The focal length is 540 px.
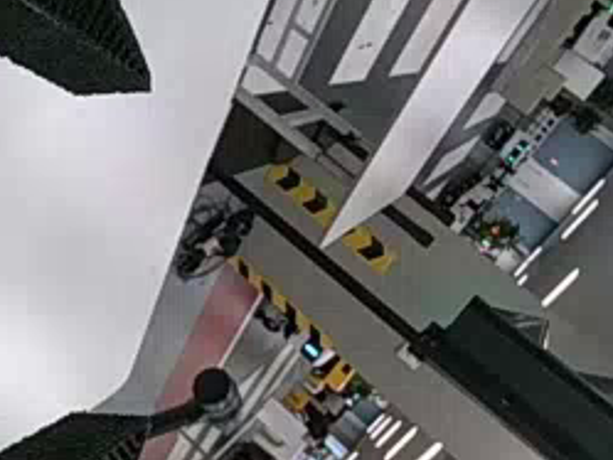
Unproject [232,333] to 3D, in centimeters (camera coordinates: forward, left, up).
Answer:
(480.4, 64.8, -92.7)

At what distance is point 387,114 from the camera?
12.184 feet

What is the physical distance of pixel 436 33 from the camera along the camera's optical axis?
132.01 inches

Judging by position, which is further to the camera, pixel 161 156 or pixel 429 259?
pixel 429 259

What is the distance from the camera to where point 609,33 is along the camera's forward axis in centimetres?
786.6

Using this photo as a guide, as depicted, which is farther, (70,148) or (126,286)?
(126,286)

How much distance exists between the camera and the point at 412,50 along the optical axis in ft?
10.59

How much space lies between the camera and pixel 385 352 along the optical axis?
2774 millimetres

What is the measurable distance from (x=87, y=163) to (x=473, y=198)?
36.302ft

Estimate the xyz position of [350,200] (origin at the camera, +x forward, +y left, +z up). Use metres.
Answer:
(1.361, -0.115, 0.074)

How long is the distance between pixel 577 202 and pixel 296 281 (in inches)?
491.40

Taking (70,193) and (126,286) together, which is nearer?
(70,193)

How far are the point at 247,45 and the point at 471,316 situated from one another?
4.770 ft

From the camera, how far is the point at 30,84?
395mm

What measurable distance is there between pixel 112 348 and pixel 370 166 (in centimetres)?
73.0

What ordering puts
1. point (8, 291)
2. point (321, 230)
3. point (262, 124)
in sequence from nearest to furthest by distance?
point (8, 291) < point (262, 124) < point (321, 230)

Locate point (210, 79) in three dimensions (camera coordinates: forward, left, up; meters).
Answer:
(0.551, 0.094, 0.150)

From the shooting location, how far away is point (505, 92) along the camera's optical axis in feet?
20.71

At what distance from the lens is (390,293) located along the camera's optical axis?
8.564 feet

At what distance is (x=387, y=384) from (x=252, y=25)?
2.51m

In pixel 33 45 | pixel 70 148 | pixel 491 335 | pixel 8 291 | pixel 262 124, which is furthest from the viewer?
pixel 262 124

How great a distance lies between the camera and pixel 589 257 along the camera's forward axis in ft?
28.07

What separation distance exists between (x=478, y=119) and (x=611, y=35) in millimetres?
2824
